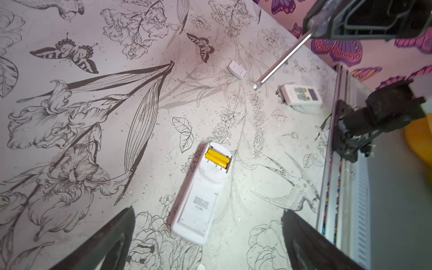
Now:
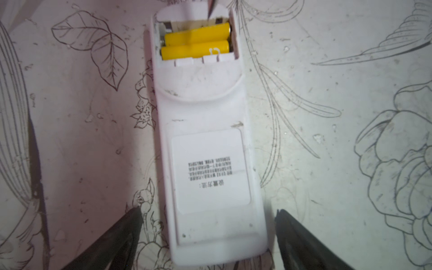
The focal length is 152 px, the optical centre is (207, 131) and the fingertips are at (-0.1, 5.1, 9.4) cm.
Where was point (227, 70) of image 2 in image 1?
[222, 174]
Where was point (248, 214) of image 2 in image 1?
[205, 226]
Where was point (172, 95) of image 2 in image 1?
[202, 170]
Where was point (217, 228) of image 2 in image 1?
[193, 224]
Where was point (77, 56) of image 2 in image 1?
[176, 132]
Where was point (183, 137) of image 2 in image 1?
[197, 186]
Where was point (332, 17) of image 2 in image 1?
[263, 178]
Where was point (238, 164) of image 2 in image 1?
[210, 207]
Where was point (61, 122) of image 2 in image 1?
[156, 150]
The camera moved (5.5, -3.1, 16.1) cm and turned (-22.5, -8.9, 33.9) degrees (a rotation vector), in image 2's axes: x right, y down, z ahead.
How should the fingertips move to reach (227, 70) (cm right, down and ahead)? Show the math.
In image 1: (222, 174)
Lens distortion: small, but non-square pixels can throw off triangulation
Depth by eye ≈ 8.9 cm
Right of the camera ≈ 1.2 cm
Down from the camera ≈ -3.4 cm
Offset = (right, down, depth) - fingertips = (1.2, -3.4, 8.9) - (-0.1, 5.1, 9.4) = (1.3, -8.5, -0.5) cm
Between the fingers? no
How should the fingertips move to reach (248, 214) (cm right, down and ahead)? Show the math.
In image 1: (205, 226)
Lens distortion: small, but non-square pixels can throw off triangulation
Depth by eye ≈ 8.3 cm
Right of the camera ≈ 2.2 cm
Down from the camera ≈ 4.2 cm
Offset = (right, down, depth) - fingertips = (2.2, 4.2, 8.3) - (-0.1, 5.1, 9.4) = (2.3, -0.9, -1.1) cm
Between the fingers? maybe
